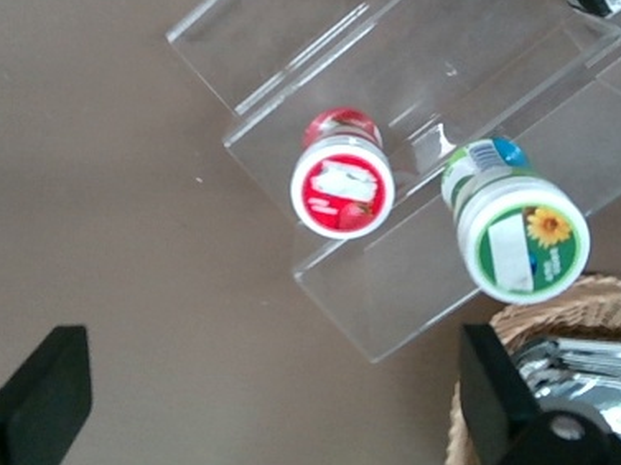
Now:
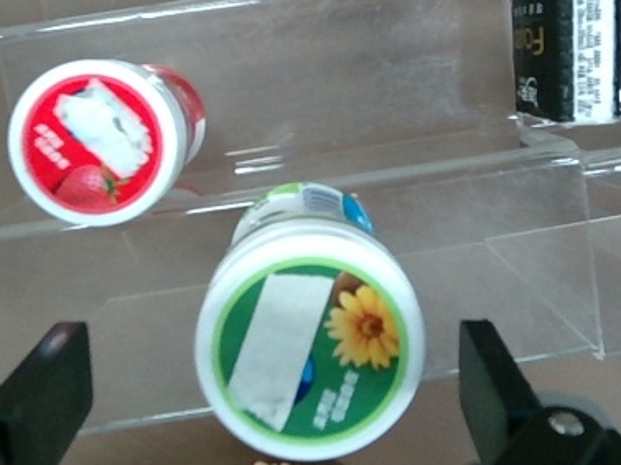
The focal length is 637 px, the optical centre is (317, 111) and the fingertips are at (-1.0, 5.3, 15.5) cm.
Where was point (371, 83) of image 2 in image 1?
[465, 42]
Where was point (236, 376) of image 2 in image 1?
[498, 278]
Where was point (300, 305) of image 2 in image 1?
[511, 233]
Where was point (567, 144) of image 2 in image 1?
[615, 31]
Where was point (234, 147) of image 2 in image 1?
[405, 133]
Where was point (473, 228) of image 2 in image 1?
[580, 113]
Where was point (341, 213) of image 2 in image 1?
[500, 158]
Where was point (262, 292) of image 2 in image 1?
[490, 237]
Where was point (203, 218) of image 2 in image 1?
[418, 192]
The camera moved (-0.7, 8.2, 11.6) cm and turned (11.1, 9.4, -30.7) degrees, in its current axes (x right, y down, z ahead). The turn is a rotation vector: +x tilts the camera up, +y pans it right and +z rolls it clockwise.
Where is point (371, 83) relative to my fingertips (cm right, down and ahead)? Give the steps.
Match in image 1: (465, 42)
Lens distortion: small
Without the rotation = (465, 42) rotated by (-11.1, -9.4, 30.7) degrees = (345, 217)
Parallax in y = 217 - 83 = 134 px
Pixels from centre = 217 - 111 = 106 px
Depth = (focal length × move down - pixels from centre × move ahead) / parallax = (637 × 8.2 - 106 × 11.6) / 134 = (5223.4 - 1229.6) / 134 = 3993.8 / 134 = 29.8 cm
Right of the camera = (x - centre x) × depth / focal length = (371 - 317) × 29.8 / 637 = 2.5 cm
Down from the camera = (y - centre y) × depth / focal length = (83 - 111) × 29.8 / 637 = -1.3 cm
Offset = (right, down, depth) - fingertips = (2.5, -1.3, 29.8) - (-1.0, 5.3, 15.5) = (3.5, -6.6, 14.3) cm
Is that point where the fingertips would close? no
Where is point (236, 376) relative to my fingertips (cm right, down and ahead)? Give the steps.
Match in image 1: (498, 278)
Lens distortion: small
Without the rotation = (498, 278) rotated by (-11.1, -9.4, 30.7) degrees = (254, 456)
Parallax in y = 456 - 376 = 80 px
Pixels from centre = 456 - 111 = 345 px
Depth = (focal length × move down - pixels from centre × move ahead) / parallax = (637 × 8.2 - 345 × 11.6) / 80 = (5223.4 - 4002) / 80 = 1221.4 / 80 = 15.3 cm
Right of the camera = (x - centre x) × depth / focal length = (236 - 317) × 15.3 / 637 = -1.9 cm
Down from the camera = (y - centre y) × depth / focal length = (376 - 111) × 15.3 / 637 = 6.4 cm
Offset = (right, down, depth) - fingertips = (-1.9, 6.4, 15.3) - (-1.0, 5.3, 15.5) = (-0.9, 1.1, -0.2) cm
Is that point where the fingertips would close? yes
